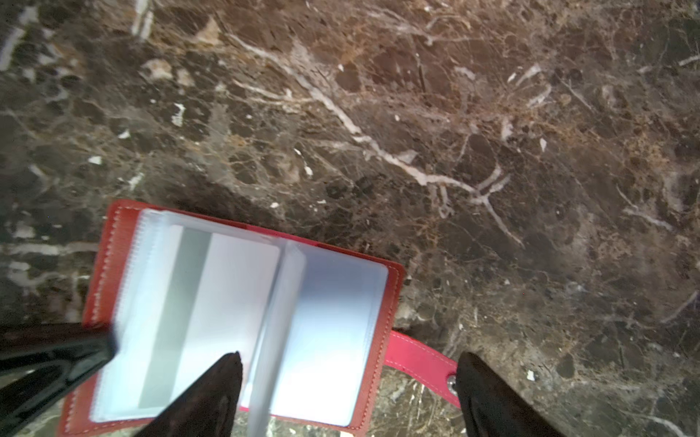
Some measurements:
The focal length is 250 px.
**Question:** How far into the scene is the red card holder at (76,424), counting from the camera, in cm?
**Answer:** It's roughly 11.3 cm from the lens.

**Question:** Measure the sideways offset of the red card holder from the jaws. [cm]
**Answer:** Should be 12.5 cm to the left.

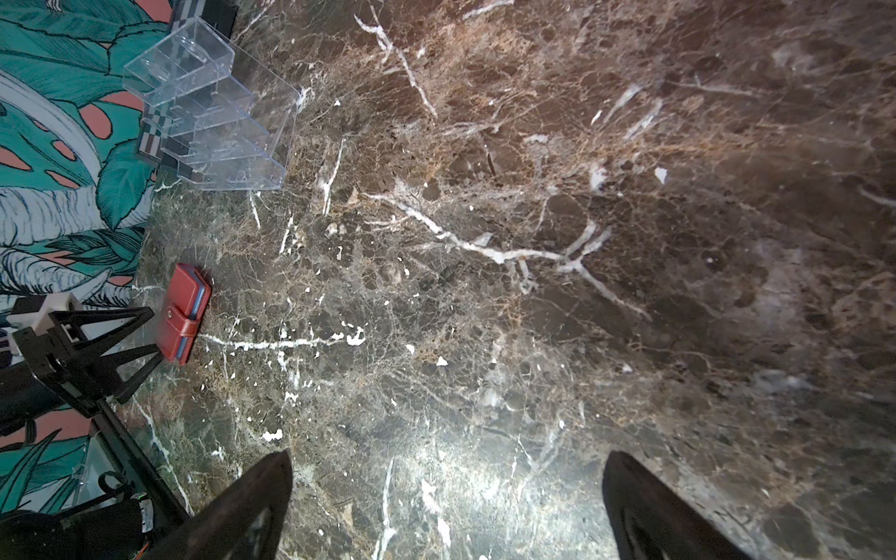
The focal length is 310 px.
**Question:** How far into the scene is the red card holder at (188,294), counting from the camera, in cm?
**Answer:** It's roughly 39.6 cm from the lens.

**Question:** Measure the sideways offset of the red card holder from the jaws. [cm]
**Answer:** Should be 32.6 cm to the left.

